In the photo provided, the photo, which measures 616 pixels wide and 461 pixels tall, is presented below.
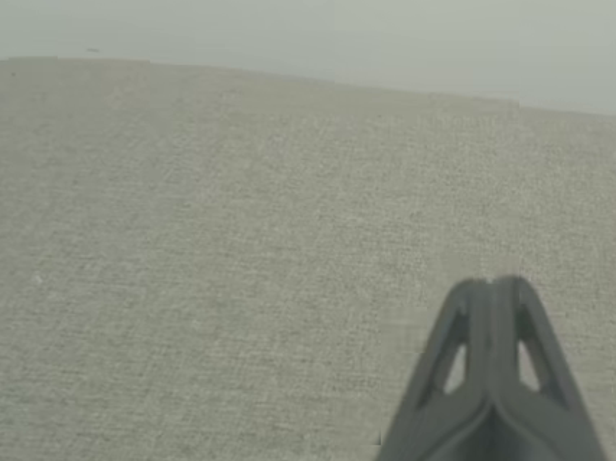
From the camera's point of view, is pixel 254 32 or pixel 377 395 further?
pixel 254 32

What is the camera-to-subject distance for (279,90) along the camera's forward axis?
50.2 centimetres

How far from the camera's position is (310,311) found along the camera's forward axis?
0.290 meters

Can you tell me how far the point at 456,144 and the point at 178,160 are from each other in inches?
5.97

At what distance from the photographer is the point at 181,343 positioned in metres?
0.279

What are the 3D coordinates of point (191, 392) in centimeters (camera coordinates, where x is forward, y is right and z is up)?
(25.9, -3.8, -5.5)

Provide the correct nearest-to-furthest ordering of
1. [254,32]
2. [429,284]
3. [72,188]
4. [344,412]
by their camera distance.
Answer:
[344,412] < [429,284] < [72,188] < [254,32]

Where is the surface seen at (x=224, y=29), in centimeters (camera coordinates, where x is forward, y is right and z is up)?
(70.0, -7.2, 18.4)

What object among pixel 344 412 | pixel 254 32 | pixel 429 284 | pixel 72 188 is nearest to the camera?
pixel 344 412

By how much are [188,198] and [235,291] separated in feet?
0.256

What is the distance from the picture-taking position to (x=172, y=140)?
1.376 feet

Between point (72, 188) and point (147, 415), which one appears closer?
point (147, 415)

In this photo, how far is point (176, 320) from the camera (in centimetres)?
29.0

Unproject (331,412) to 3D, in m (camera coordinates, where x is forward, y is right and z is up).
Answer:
(0.247, 0.008, -0.062)

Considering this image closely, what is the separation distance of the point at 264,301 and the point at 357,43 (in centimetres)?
42.6

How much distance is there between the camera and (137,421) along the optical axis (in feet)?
0.824

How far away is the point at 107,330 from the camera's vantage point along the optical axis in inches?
11.33

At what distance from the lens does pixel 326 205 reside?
355mm

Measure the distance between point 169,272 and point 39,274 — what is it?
0.049m

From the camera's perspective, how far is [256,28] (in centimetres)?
68.8

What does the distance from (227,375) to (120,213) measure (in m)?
0.120

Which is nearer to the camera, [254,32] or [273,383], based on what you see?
[273,383]

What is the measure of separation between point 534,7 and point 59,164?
40.8cm
